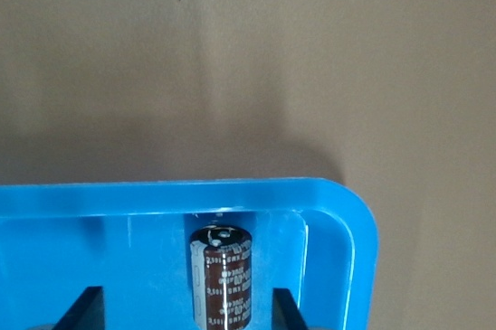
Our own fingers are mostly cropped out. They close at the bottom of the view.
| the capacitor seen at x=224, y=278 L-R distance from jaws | 1.8 cm right. |
